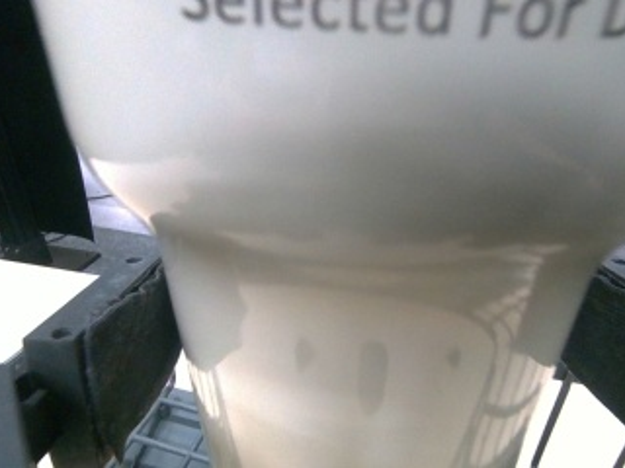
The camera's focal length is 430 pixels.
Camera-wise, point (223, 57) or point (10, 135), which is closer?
Point (223, 57).
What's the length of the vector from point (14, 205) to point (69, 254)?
Approx. 0.21 metres.
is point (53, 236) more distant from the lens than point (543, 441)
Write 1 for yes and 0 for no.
1
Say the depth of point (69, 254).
Approx. 1.37 metres.
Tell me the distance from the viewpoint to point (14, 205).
Approx. 1.24 metres.
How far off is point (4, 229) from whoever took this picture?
Approx. 1.25 metres.
